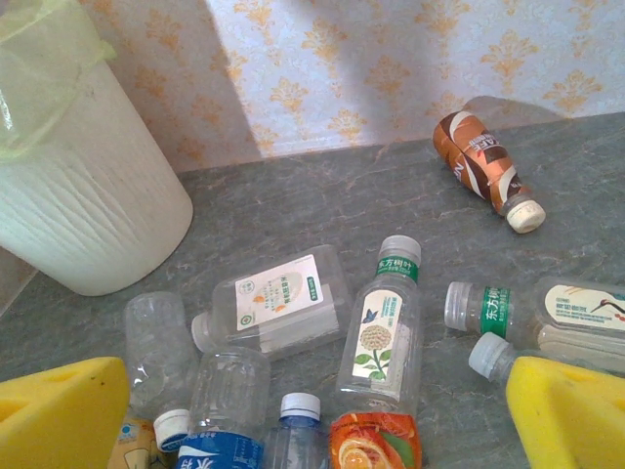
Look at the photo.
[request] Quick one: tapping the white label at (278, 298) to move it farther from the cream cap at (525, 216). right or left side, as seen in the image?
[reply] Right
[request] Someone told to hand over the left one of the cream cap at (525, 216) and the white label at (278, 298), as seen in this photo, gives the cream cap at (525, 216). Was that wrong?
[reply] Yes
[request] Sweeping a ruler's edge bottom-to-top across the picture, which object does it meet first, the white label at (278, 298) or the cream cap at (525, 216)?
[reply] The white label
